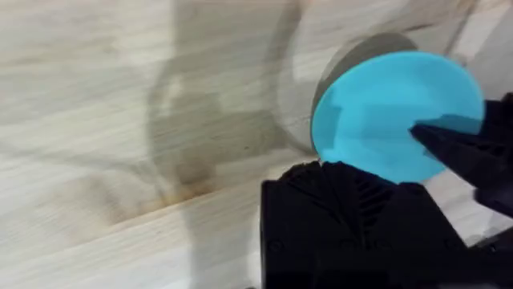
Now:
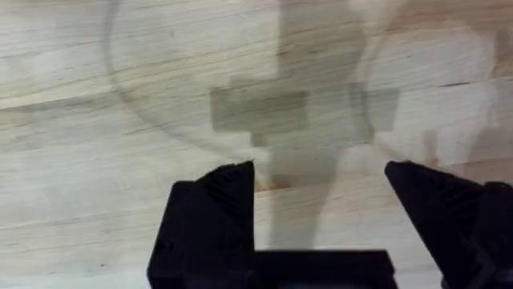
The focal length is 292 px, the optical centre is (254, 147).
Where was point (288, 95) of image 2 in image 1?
[195, 52]
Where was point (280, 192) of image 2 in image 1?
[198, 200]
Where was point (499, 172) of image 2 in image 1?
hidden
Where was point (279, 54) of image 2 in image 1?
out of view
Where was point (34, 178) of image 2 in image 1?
out of view
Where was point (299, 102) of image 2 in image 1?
[215, 64]
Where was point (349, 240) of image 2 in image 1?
hidden
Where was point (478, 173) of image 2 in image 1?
hidden
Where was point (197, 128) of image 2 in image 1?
[27, 125]
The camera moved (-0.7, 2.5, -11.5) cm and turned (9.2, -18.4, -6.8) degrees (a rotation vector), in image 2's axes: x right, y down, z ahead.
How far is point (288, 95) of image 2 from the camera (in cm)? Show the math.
In image 1: (195, 52)
Lens distortion: small
Without the rotation = (195, 52) rotated by (-9.2, 18.4, 6.8) degrees = (299, 102)
Disparity in x = 299 − 288 = 11 px
Pixels from centre = 299 − 254 = 45 px
Depth = (focal length × move right − pixels from centre × move ahead) / disparity = (292 × (-0.7) − 45 × (-11.5)) / 11 = (-204.4 − (-517.5)) / 11 = 313.1 / 11 = 28.5 cm
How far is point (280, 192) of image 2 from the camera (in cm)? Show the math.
In image 1: (198, 200)
Lens distortion: small
Without the rotation = (198, 200) rotated by (-9.2, 18.4, 6.8) degrees = (283, 248)
Disparity in y = 248 − 192 = 56 px
Pixels from centre = 248 − 147 = 101 px
Depth = (focal length × move down − pixels from centre × move ahead) / disparity = (292 × 2.5 − 101 × (-11.5)) / 56 = (730 − (-1161.5)) / 56 = 1891.5 / 56 = 33.8 cm
